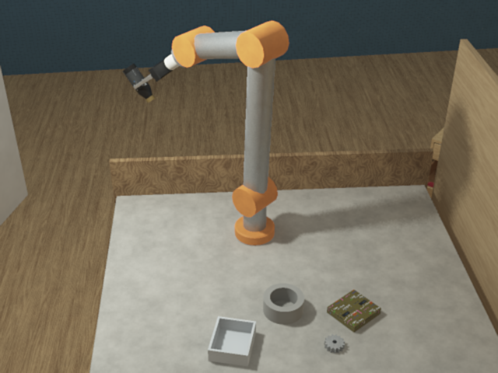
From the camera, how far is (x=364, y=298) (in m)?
1.936

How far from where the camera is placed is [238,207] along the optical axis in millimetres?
2120

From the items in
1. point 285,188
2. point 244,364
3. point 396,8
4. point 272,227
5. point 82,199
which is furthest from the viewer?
point 396,8

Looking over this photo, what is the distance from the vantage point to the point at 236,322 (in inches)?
72.55

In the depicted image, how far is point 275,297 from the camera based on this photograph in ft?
6.382

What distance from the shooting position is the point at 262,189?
2.074 metres

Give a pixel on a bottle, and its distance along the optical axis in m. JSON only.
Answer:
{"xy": [136, 79], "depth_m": 2.240}

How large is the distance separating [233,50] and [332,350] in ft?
2.739

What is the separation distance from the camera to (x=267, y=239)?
2159mm

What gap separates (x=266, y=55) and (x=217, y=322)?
2.310ft

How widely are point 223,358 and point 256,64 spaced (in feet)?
2.477

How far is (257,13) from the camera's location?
15.248 feet

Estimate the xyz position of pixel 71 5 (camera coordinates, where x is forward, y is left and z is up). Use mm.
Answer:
(4446, 1125, 1155)

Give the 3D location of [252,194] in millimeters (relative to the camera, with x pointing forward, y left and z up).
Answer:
(2061, -10, -24)

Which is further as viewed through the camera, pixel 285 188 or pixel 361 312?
pixel 285 188

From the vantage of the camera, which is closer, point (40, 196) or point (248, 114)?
point (248, 114)

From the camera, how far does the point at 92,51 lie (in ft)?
15.219

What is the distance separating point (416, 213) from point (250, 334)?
77.2 cm
